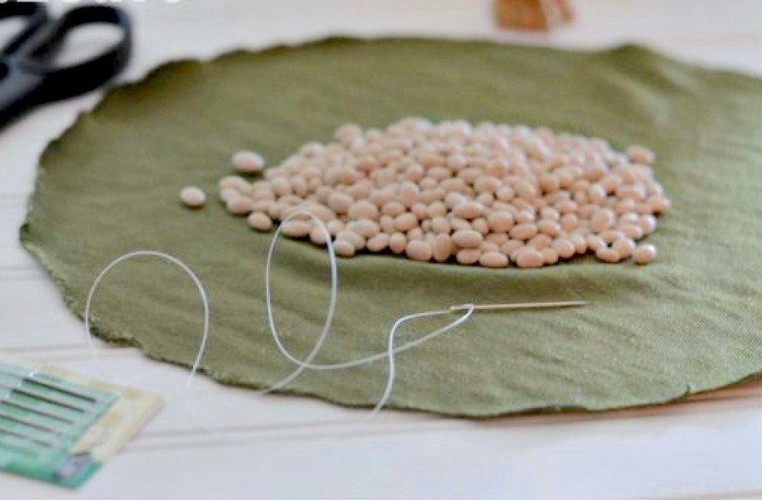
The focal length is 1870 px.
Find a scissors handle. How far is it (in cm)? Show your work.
Pixel: (82, 70)
Edge pixels: (30, 72), (129, 22)
Size in pixels = √((129 − 30)² + (72 − 22)²) = 111 px
Physical size ≈ 4.5 cm
Distance = focal length × physical size / size in pixels = 1870 × 4.5 / 111 = 75.8 cm
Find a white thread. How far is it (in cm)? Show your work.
Pixel: (271, 320)
Edge pixels: (91, 287), (459, 324)
Size in pixels = √((459 − 91)² + (324 − 287)²) = 370 px
Physical size ≈ 11.8 cm
Distance = focal length × physical size / size in pixels = 1870 × 11.8 / 370 = 59.6 cm
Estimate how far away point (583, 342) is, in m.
0.604
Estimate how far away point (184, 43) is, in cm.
80.9
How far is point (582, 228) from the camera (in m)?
0.660
